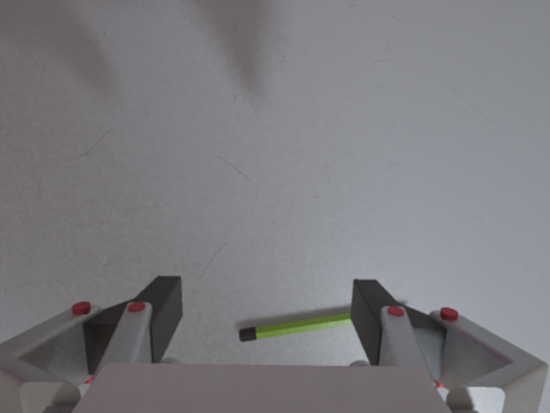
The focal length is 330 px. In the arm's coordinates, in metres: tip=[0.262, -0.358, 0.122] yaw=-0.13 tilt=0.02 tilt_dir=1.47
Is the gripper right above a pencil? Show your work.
Pencil: at (294, 327)
Where the gripper would land: (268, 227)
Offset right in the image ≈ 0.018 m
Offset up in the image ≈ -0.064 m
Image right, in the arm's axes = (cos(yaw), sin(yaw)) = (cos(-0.13), sin(-0.13)) = (0.992, -0.130)
Image up, in the arm's axes = (-sin(yaw), cos(yaw)) = (0.130, 0.992)
Move = offset right × image right + offset up × image up = 0.018 × (0.992, -0.130) + (-0.064) × (0.130, 0.992) = (0.010, -0.066) m
Target = tip + move = (0.262, -0.358) + (0.010, -0.066) = (0.272, -0.424) m
Distance to move = √(0.010² + (-0.066)²) = 0.067 m
Lined up (within 0.02 m)? 0.067 ≥ 0.02, so no
